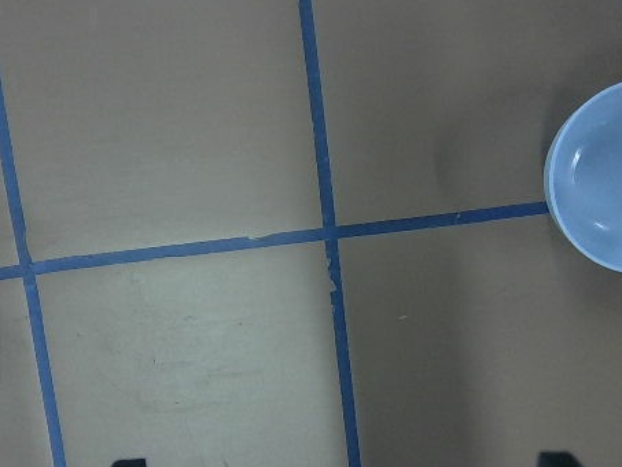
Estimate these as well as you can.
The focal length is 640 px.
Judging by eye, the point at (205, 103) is 0.487 m from the camera.
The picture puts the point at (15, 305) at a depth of 0.499 m.
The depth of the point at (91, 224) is 0.494 m.
